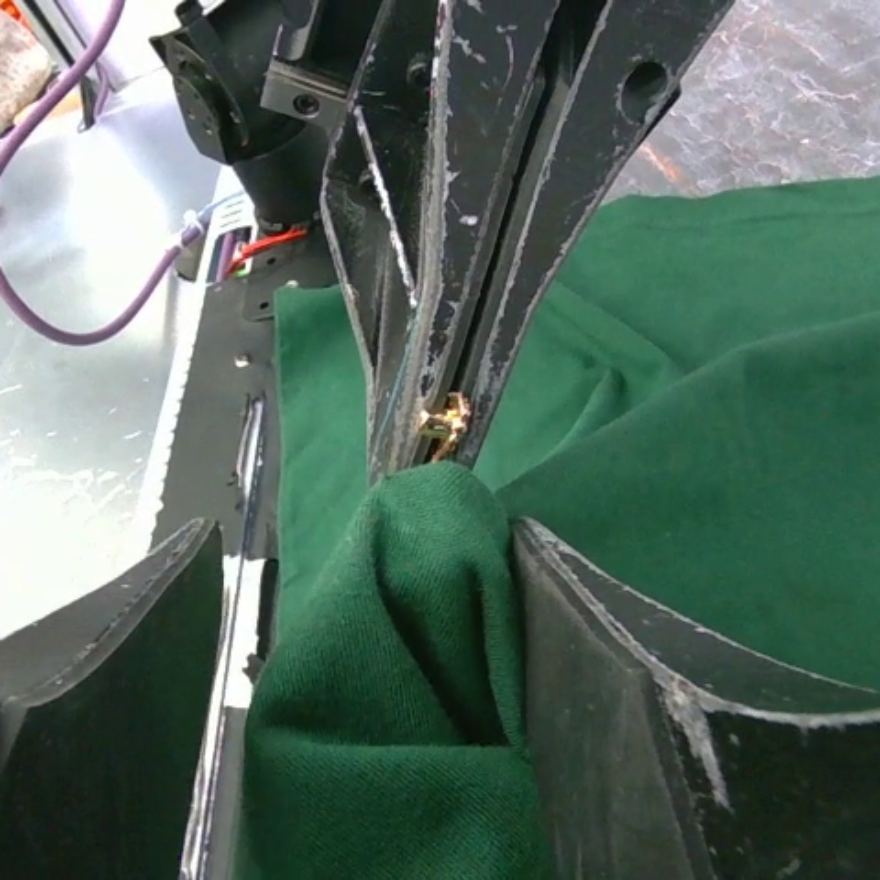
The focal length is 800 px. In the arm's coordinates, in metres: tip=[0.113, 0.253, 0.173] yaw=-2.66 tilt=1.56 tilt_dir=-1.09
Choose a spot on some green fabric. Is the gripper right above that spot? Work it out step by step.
Green fabric: at (824, 422)
Where the gripper would land: (525, 775)
Error right in the picture ≈ 0.123 m
Error up in the picture ≈ 0.098 m
Picture right, in the arm's axes = (cos(yaw), sin(yaw)) = (cos(-2.66), sin(-2.66)) = (-0.886, -0.463)
Picture up, in the arm's axes = (-sin(yaw), cos(yaw)) = (0.463, -0.886)
Move = error right × picture right + error up × picture up = 0.123 × (-0.886, -0.463) + 0.098 × (0.463, -0.886) = (-0.064, -0.144) m
Target = tip + move = (0.113, 0.253) + (-0.064, -0.144) = (0.049, 0.109) m
Distance to move = √((-0.064)² + (-0.144)²) = 0.158 m
Lined up (within 0.02 m)? 0.158 ≥ 0.02, so no
